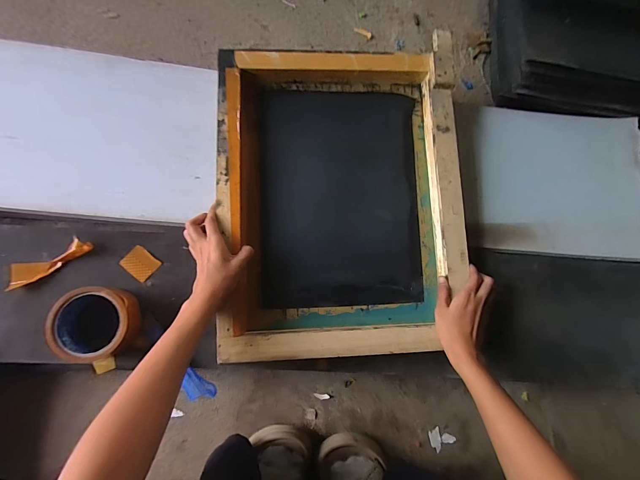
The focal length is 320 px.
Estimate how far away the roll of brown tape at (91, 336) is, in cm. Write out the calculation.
Edges: (44, 325), (140, 324)
Real span ≈ 12.9 cm
Span in the image = √((140 − 44)² + (325 − 324)²) = 96 px
Distance from the camera = focal length × real span / span in the image = 320 × 12.9 / 96 = 43.0 cm
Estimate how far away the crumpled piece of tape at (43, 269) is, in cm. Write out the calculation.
Edges: (6, 288), (93, 248)
Real span ≈ 13.6 cm
Span in the image = √((93 − 6)² + (288 − 248)²) = 96 px
Distance from the camera = focal length × real span / span in the image = 320 × 13.6 / 96 = 45.3 cm
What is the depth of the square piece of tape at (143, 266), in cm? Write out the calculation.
Edges: (128, 252), (152, 274)
Real span ≈ 4.8 cm
Span in the image = √((152 − 128)² + (274 − 252)²) = 33 px
Distance from the camera = focal length × real span / span in the image = 320 × 4.8 / 33 = 46.5 cm
